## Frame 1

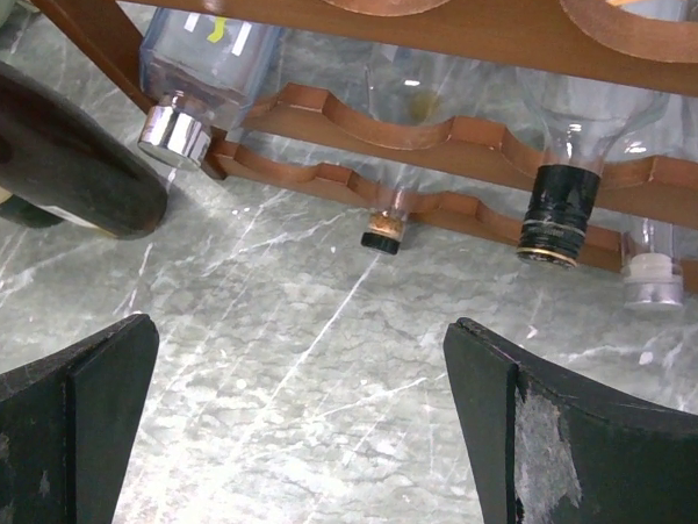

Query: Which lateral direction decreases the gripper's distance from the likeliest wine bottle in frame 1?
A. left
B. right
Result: A.
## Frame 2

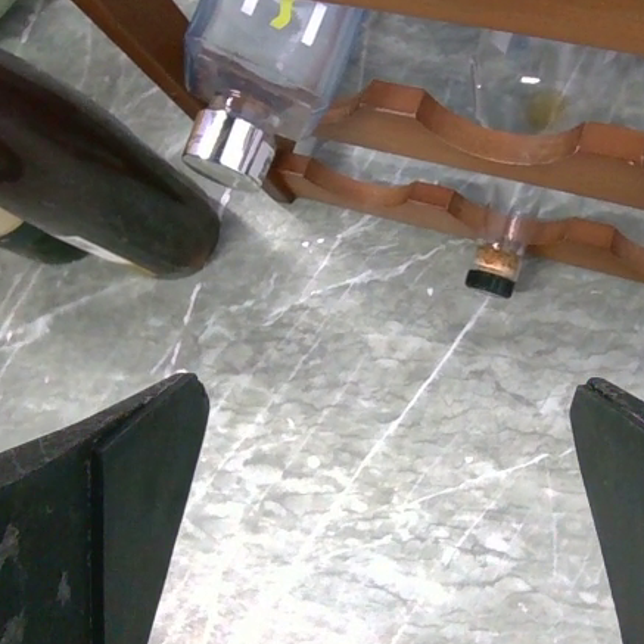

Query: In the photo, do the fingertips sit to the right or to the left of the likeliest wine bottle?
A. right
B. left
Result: A.
